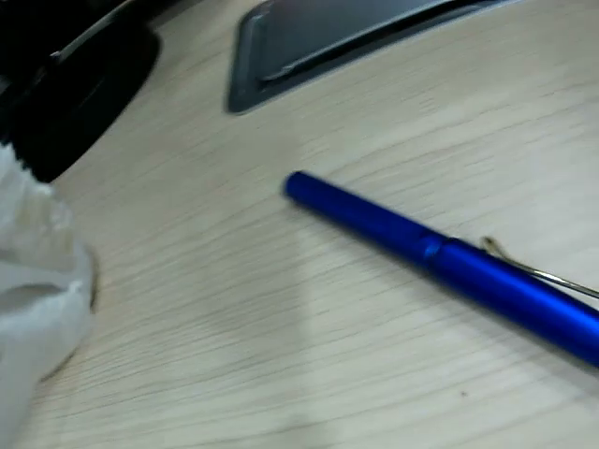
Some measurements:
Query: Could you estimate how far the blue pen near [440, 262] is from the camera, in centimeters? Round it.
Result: roughly 15 centimeters
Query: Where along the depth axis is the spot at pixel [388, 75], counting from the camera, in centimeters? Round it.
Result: roughly 22 centimeters
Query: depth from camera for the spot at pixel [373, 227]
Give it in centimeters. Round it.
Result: roughly 17 centimeters
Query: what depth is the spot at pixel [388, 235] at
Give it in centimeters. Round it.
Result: roughly 17 centimeters
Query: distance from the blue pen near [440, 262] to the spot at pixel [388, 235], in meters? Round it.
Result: roughly 0.02 meters
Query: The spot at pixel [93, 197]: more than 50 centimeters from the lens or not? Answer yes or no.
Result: no
